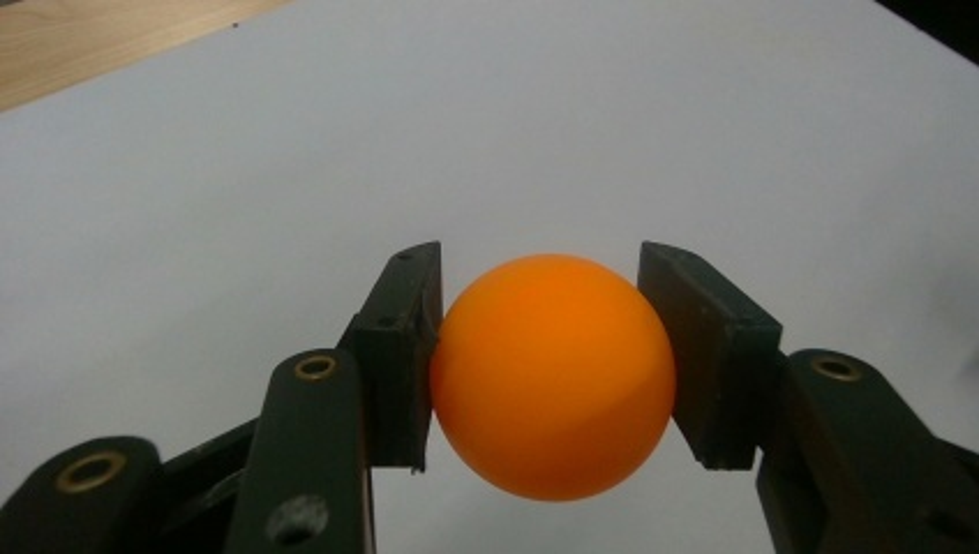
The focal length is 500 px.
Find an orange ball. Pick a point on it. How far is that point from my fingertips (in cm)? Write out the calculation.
Where the fingertips would meet: pixel (534, 286), depth ≈ 11.2 cm
Orange ball: pixel (555, 379), depth ≈ 7.5 cm
Ahead = object depth - fingertip depth = 7.5 - 11.2 = -3.7 cm
Right of the fingertips ≈ 0.0 cm
Down from the fingertips ≈ 1.3 cm
Straight-line distance = √(ahead² + right² + down²) = √((-3.7)² + 0.0² + 1.3²) = 3.9 cm
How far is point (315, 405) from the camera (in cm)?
6.5
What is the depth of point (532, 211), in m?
0.249
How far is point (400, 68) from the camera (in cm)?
28.0
